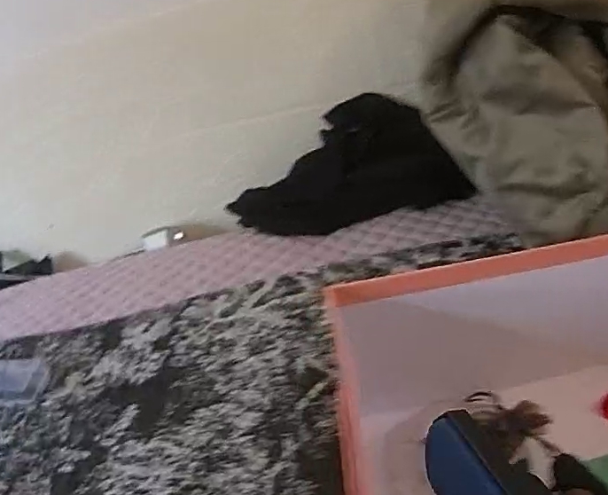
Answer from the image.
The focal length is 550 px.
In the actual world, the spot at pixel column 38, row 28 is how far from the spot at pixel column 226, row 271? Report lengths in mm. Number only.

448

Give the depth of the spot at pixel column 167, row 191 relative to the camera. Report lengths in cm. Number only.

81.2

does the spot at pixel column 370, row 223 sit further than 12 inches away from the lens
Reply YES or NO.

YES.

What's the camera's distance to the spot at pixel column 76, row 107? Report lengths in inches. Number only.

29.1

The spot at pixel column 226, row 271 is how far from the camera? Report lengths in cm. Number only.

66.2

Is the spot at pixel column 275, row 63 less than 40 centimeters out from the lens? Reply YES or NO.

NO.

